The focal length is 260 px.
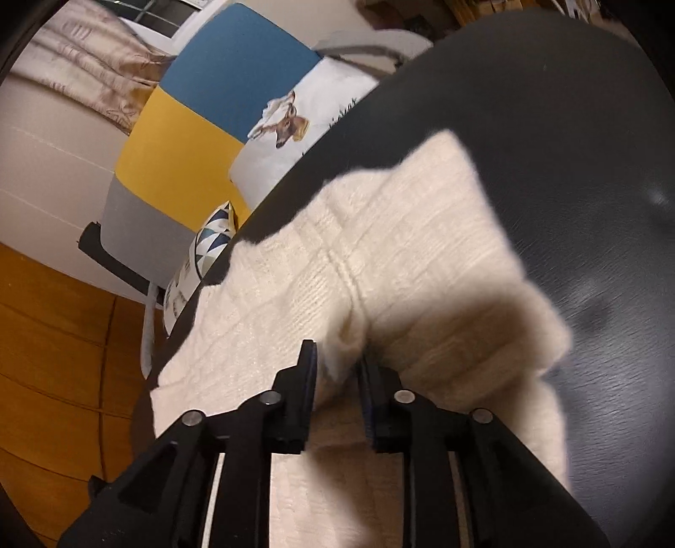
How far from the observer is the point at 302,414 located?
0.076 metres

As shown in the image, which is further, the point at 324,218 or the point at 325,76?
the point at 325,76

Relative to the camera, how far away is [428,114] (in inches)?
6.97

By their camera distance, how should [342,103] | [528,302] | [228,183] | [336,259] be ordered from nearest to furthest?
[528,302], [336,259], [342,103], [228,183]

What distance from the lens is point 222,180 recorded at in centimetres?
76.9

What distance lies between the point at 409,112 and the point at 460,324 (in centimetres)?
19.4

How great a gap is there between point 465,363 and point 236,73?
875 millimetres

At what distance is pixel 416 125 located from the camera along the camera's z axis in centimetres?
18.2

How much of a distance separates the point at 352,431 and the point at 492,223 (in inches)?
5.20

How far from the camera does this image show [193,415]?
6.6 cm

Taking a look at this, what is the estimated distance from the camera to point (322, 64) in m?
0.529

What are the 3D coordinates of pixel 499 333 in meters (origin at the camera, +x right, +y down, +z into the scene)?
(0.072, 0.023, 0.094)

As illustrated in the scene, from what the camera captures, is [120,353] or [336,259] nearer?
[336,259]

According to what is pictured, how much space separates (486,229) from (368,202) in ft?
0.280

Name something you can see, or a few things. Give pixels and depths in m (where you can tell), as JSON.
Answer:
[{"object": "orange wood floor", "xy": [55, 337]}, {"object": "deer-print pillow", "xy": [295, 127], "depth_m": 0.535}, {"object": "cream knit sweater", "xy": [401, 236], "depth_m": 0.148}, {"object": "black seat", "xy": [591, 127]}]

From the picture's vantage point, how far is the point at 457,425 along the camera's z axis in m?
0.064

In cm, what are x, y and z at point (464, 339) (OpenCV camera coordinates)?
(5.9, 2.6, 10.4)

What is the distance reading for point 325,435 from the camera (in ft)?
0.436
